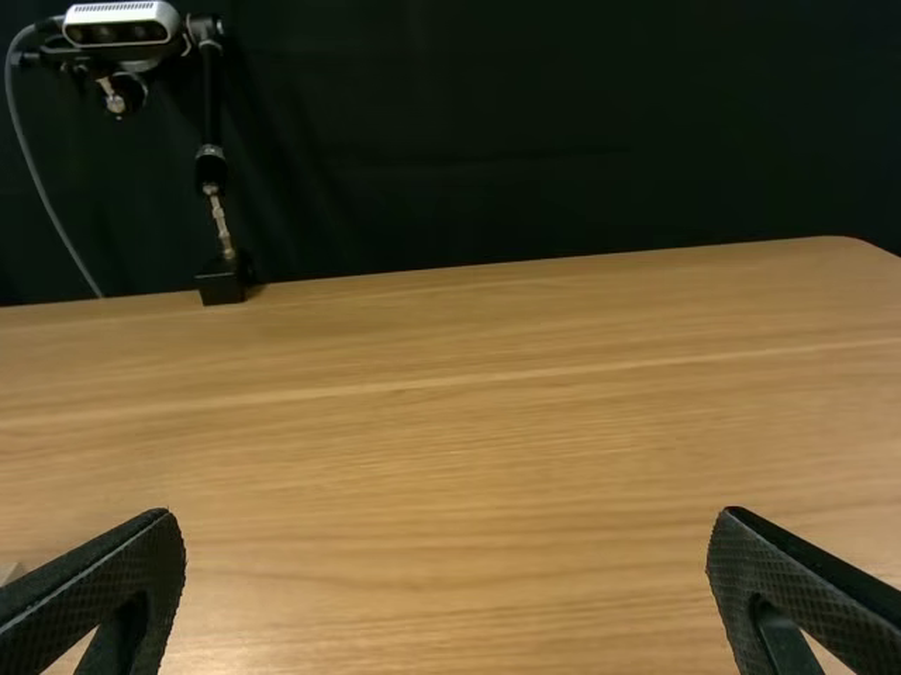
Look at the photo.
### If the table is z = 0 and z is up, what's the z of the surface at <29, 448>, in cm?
about 0.0 cm

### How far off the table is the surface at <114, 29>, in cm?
about 26.1 cm

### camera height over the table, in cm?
about 23.4 cm

